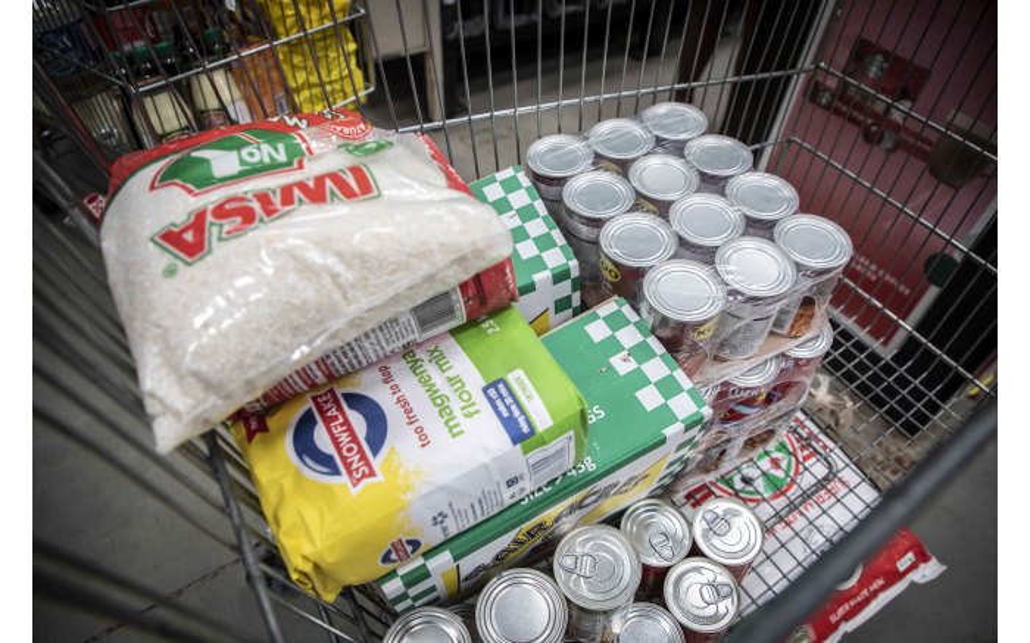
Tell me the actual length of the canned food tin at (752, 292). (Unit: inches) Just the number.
4.1
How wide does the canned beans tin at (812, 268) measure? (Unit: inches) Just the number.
2.6
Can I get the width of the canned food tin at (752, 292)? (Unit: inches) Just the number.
2.4
